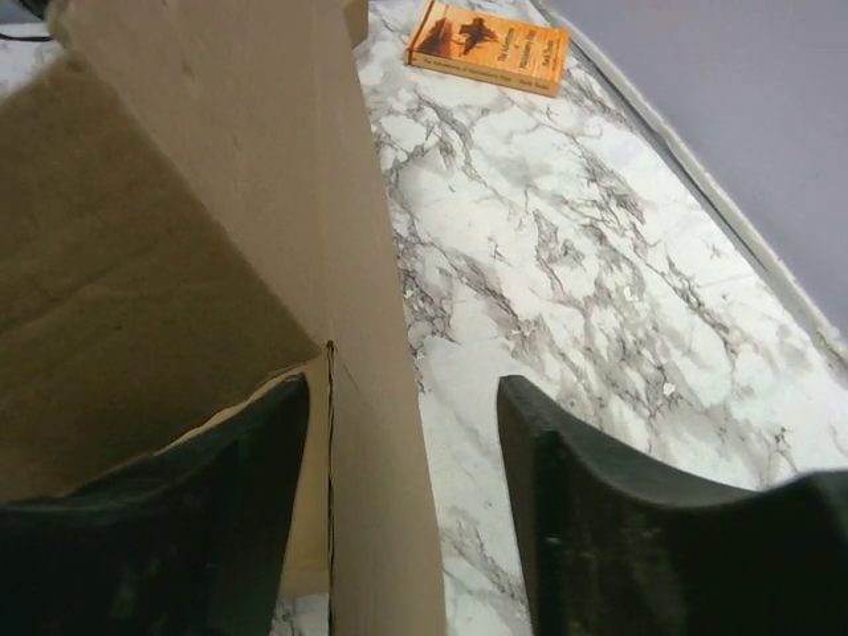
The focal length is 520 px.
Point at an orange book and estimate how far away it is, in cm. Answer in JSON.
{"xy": [455, 40], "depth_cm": 58.9}
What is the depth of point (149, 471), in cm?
8.1
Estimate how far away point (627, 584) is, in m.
0.062
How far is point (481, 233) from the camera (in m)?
0.450
